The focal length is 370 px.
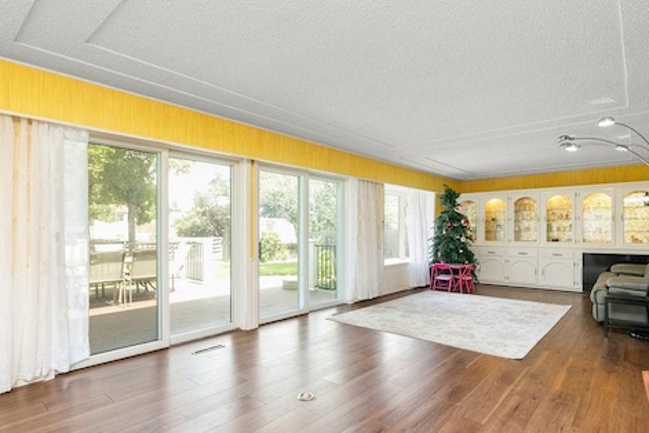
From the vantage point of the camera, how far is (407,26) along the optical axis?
94.9 inches

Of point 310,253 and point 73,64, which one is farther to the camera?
point 310,253

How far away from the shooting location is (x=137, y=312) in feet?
12.8

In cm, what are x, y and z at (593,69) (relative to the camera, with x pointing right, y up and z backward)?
(218, 117, -295)

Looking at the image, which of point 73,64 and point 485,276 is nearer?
point 73,64

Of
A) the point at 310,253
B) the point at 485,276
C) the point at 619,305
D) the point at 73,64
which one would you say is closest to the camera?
the point at 73,64

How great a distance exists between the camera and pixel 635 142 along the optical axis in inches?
206

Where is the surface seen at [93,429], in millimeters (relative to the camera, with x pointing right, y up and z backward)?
(-1453, -1351, -2277)

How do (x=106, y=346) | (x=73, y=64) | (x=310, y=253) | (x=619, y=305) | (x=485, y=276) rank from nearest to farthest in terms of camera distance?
(x=73, y=64) < (x=106, y=346) < (x=619, y=305) < (x=310, y=253) < (x=485, y=276)

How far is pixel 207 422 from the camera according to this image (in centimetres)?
233

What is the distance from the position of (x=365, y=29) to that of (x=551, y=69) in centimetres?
165

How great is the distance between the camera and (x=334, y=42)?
8.62 feet

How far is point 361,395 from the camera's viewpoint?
8.81ft

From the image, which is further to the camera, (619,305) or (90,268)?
(619,305)

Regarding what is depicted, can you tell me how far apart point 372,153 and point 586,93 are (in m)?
3.25

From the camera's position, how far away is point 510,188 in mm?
8227

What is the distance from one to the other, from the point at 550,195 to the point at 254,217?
648 cm

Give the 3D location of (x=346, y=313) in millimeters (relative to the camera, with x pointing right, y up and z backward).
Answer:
(347, -1483, -5399)

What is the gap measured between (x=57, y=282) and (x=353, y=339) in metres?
2.88

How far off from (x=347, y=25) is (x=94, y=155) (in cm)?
269

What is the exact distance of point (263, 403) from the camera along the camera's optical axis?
2583mm

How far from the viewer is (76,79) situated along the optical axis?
10.8ft

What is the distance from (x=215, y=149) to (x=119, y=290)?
70.5 inches
